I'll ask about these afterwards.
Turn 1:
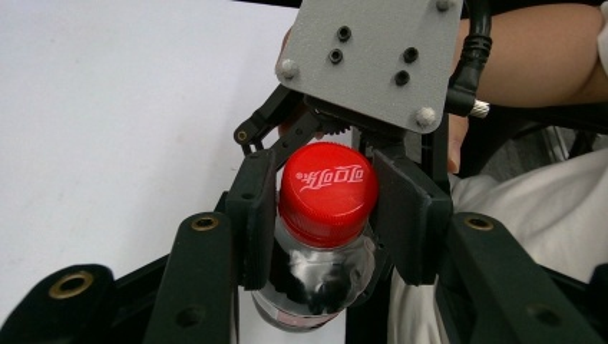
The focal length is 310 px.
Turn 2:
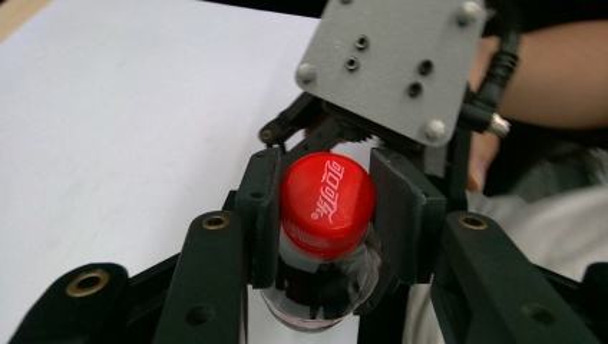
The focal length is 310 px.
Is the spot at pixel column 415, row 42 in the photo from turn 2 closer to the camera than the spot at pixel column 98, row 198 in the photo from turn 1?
yep
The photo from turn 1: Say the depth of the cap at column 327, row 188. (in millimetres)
98 mm
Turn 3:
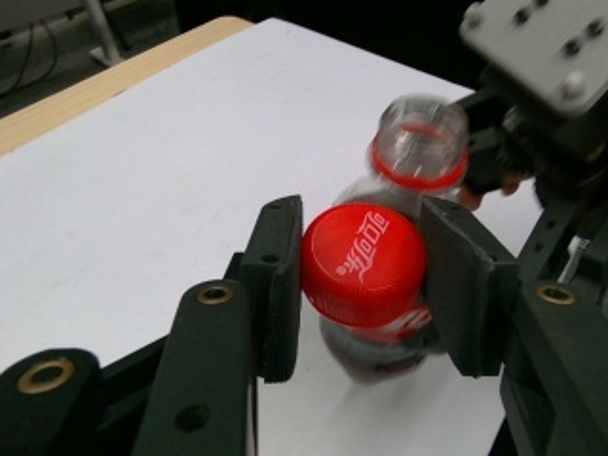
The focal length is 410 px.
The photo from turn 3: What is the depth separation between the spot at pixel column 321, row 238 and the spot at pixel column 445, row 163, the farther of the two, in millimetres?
39 mm
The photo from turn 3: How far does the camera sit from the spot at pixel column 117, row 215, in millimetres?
373 mm
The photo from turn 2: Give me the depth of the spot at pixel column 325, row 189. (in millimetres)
98 mm
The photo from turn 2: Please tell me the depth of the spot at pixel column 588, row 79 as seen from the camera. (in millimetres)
279 mm
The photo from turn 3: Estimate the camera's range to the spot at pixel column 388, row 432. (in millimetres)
255 mm
